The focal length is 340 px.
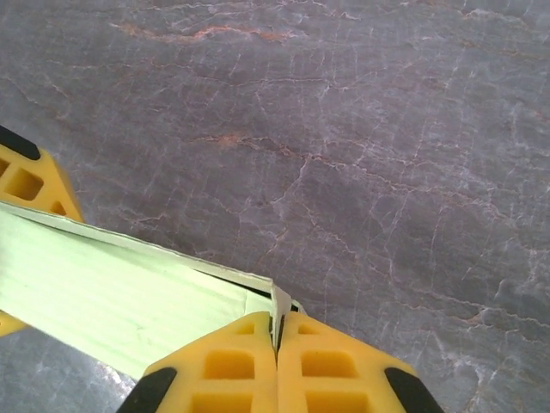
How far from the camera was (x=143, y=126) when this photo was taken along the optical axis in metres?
0.270

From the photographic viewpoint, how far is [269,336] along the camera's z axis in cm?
7.7

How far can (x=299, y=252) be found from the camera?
0.215m

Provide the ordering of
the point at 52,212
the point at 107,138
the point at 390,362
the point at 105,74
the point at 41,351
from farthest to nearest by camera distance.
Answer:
the point at 105,74 > the point at 107,138 > the point at 41,351 > the point at 52,212 > the point at 390,362

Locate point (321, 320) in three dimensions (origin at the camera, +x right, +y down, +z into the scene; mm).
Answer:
(26, 69, 200)

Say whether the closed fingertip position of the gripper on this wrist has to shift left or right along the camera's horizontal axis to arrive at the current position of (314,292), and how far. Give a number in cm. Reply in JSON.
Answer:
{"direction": "right", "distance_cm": 2.2}

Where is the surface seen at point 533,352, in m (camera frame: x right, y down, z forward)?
(0.135, 0.079, 0.176)

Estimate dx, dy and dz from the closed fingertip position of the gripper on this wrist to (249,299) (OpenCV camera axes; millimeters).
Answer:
(-10, -5, 14)

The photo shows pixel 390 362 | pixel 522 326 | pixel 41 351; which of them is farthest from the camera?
pixel 41 351

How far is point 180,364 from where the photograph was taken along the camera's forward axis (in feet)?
0.212

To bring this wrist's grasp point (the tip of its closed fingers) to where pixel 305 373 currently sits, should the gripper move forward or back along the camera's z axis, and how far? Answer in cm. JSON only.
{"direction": "back", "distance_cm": 2.2}

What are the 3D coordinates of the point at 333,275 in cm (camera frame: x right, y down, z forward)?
(3.4, 4.4, 20.7)

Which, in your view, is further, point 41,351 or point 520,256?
point 41,351

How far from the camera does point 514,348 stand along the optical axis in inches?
7.01

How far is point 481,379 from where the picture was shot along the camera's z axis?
17.6cm

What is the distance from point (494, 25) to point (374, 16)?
3.42 inches

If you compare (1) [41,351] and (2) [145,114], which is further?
(2) [145,114]

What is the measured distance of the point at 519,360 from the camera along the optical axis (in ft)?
0.578

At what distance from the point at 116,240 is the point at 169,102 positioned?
0.186m

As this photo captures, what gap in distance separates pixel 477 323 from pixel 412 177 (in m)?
0.093

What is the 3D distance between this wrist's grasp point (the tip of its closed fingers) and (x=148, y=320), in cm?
4.8

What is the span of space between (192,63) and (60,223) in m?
0.205

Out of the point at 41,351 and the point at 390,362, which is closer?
the point at 390,362

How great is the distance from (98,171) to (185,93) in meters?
0.093

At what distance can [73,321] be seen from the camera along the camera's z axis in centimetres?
11.8

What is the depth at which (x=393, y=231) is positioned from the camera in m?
0.209

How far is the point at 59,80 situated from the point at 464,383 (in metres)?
0.386
